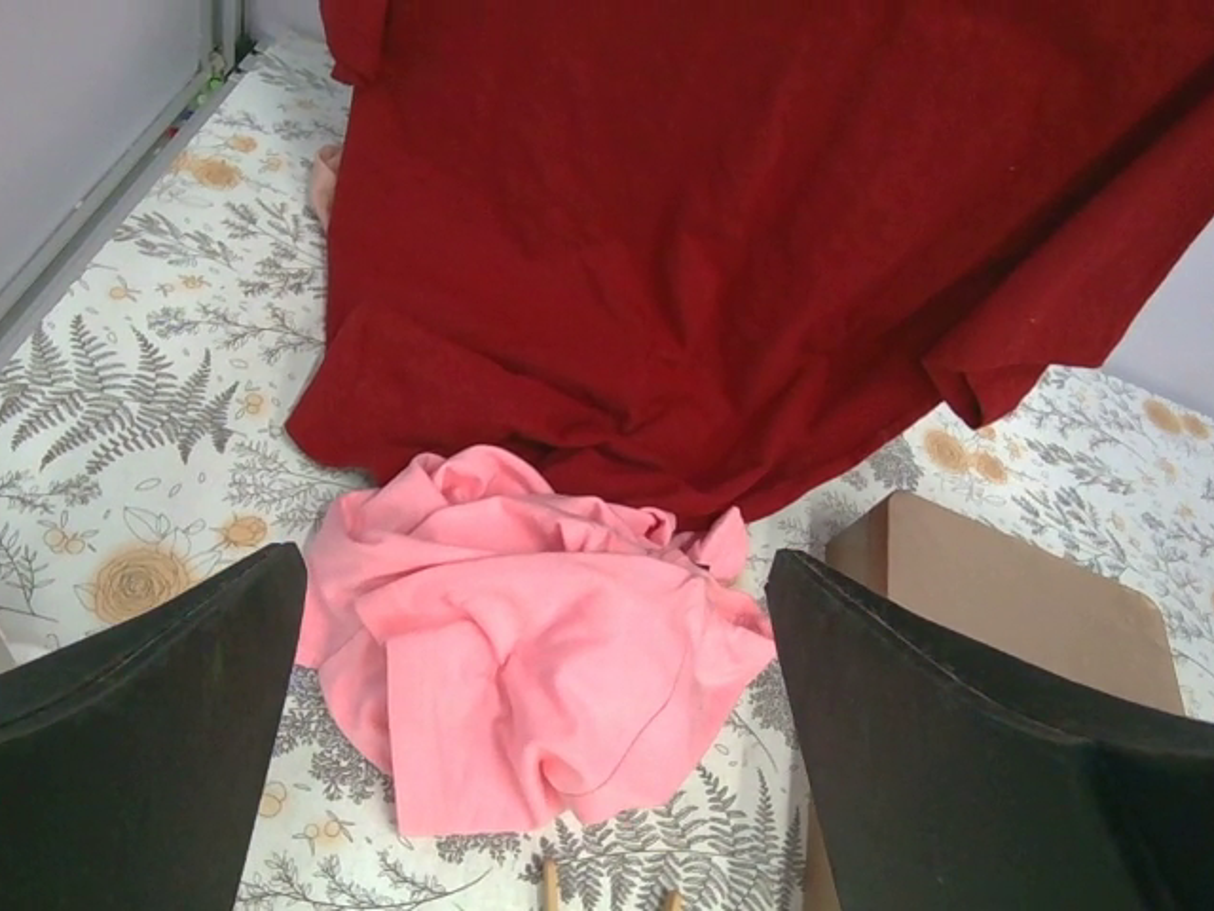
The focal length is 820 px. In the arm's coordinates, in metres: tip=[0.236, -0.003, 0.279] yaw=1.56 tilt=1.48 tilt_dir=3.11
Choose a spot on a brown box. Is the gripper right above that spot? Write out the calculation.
Brown box: at (970, 577)
Going straight down, the gripper lands at: (372, 837)
Gap right in the picture ≈ 0.315 m
Gap up in the picture ≈ 0.145 m
Picture right, in the arm's axes = (cos(yaw), sin(yaw)) = (cos(1.56), sin(1.56)) = (0.011, 1.000)
Picture up, in the arm's axes = (-sin(yaw), cos(yaw)) = (-1.000, 0.011)
Move = gap right * picture right + gap up * picture up = 0.315 * (0.011, 1.000) + 0.145 * (-1.000, 0.011) = (-0.142, 0.317) m
Goal = tip + move = (0.236, -0.003) + (-0.142, 0.317) = (0.094, 0.314) m
Distance to move = sqrt((-0.142)^2 + 0.317^2) = 0.347 m
Lined up (within 0.02 m)? 0.347 >= 0.02, so no
